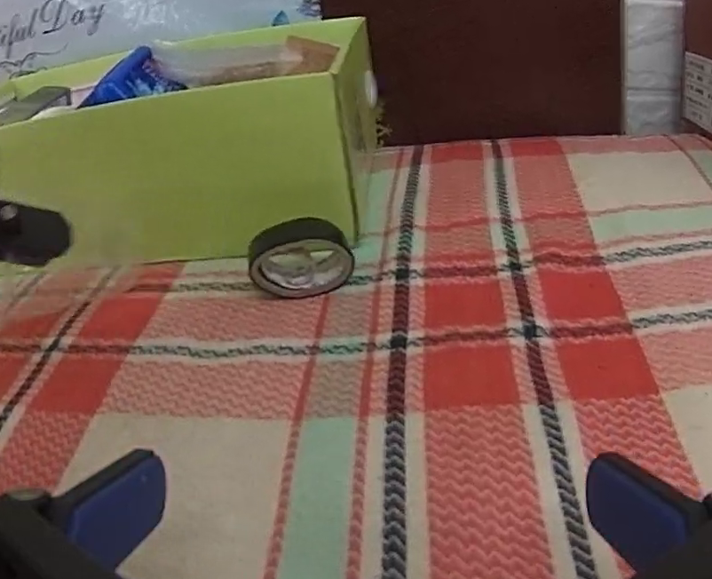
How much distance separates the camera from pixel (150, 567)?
approx. 17.0 cm
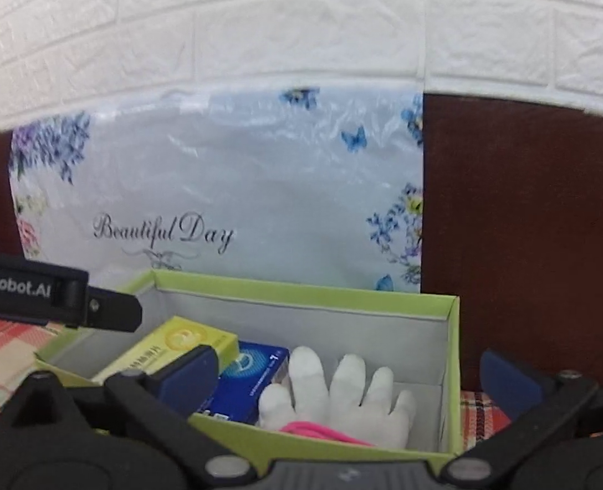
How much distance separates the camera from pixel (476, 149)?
approx. 27.1 cm
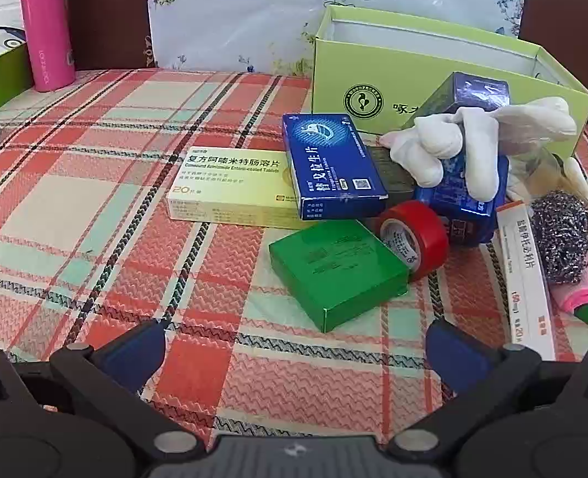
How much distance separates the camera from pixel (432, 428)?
approx. 6.4 cm
